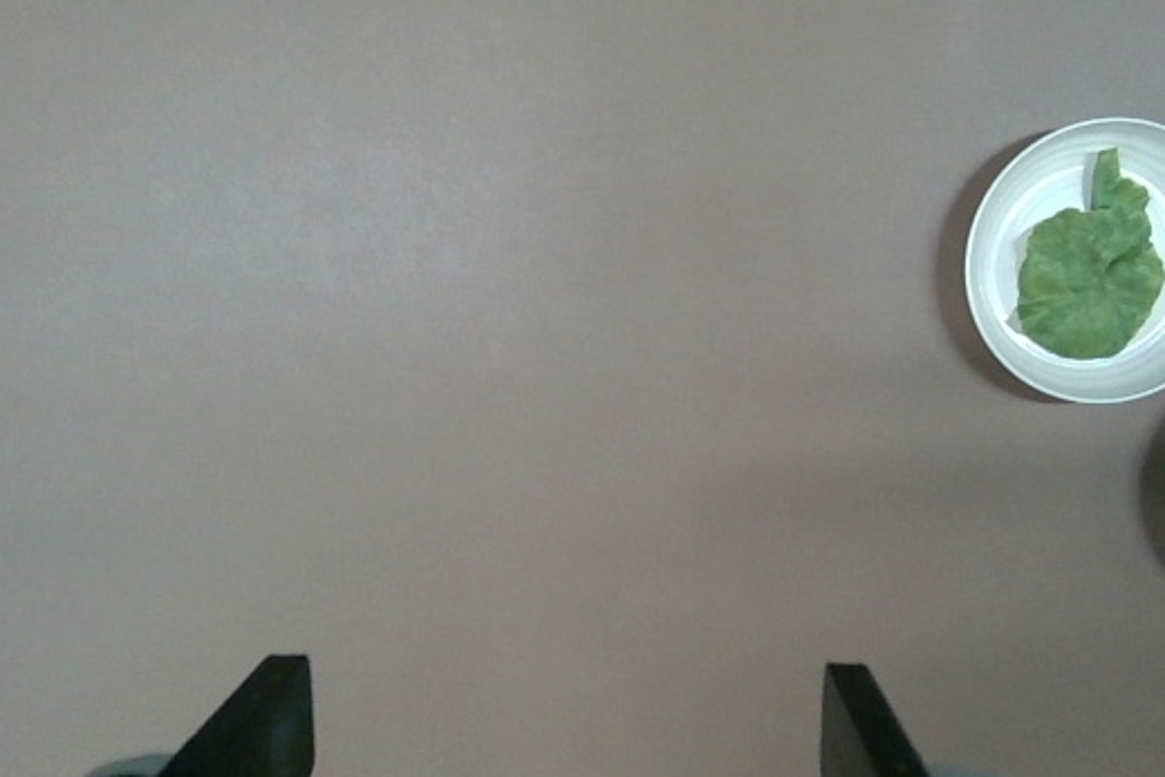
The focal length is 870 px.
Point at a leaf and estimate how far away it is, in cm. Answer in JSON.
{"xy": [1092, 272], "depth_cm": 60.9}
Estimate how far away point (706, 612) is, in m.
0.662
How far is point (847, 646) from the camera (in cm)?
66.3
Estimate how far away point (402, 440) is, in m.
0.650
